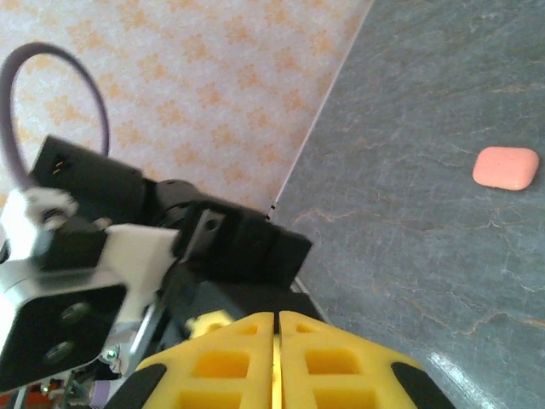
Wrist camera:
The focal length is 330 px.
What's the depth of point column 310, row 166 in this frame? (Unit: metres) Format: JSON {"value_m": 0.706}
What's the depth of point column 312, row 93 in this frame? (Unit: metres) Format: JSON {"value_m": 0.805}
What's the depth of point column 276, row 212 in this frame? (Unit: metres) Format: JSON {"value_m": 0.771}
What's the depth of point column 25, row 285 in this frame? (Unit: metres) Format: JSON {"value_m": 0.110}
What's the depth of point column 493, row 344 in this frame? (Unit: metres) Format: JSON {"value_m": 0.330}
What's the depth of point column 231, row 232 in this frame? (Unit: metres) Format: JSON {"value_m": 0.166}
